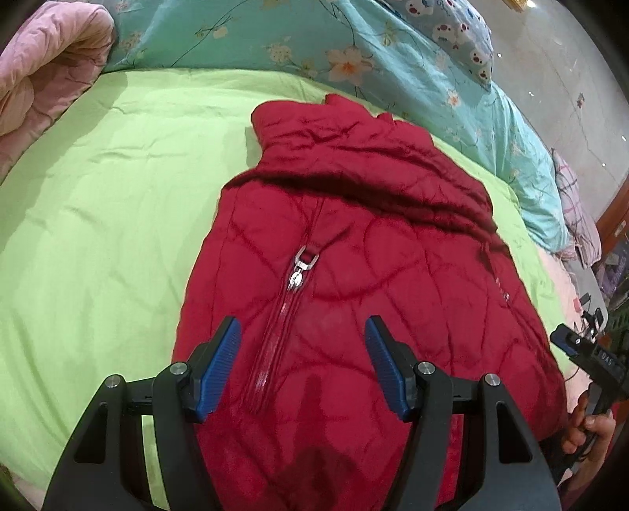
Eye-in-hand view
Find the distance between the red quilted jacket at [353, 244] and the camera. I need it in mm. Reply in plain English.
Maybe 236 millimetres.
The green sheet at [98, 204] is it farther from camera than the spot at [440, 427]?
Yes.
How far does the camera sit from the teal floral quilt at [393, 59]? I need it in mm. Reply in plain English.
That's 388 millimetres.
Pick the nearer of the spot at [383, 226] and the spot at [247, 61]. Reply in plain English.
The nearer one is the spot at [383, 226].
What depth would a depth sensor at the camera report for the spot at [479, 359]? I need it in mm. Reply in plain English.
The spot at [479, 359] sits about 185 millimetres away.
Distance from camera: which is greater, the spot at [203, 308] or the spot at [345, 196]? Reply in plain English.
The spot at [345, 196] lies farther out.
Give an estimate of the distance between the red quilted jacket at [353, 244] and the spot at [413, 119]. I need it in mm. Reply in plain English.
Straight line: 518 millimetres.
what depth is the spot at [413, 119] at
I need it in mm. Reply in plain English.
That's 524 millimetres.
